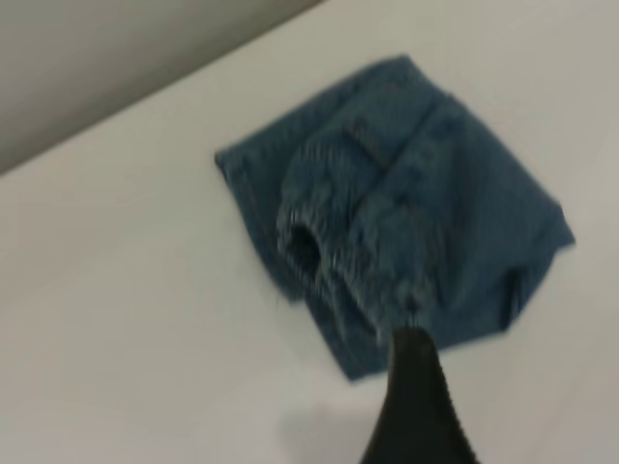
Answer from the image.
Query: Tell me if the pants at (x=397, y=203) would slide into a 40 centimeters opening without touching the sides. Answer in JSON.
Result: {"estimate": true}
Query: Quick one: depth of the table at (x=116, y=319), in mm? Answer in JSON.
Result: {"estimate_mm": 591}
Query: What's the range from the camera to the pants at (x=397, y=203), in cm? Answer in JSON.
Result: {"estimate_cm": 59.0}
